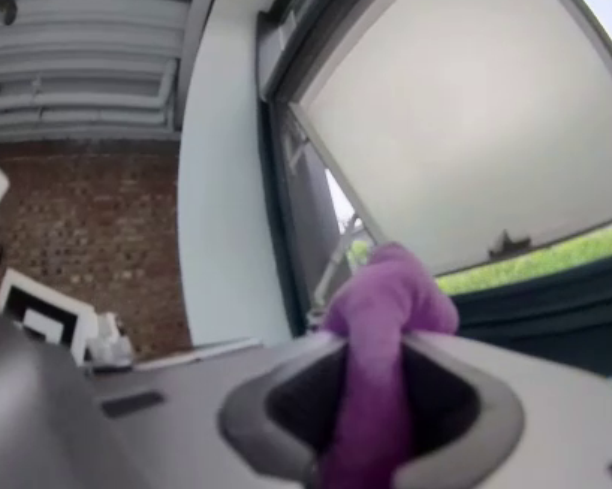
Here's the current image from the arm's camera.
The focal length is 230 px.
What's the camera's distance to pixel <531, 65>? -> The camera is 19.9 cm from pixel <531, 65>.
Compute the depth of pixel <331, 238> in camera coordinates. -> Approximately 69.3 cm.
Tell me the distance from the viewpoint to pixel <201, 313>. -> 53.0 cm, roughly.
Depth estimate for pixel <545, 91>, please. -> Pixel <545, 91> sits about 20.3 cm away.
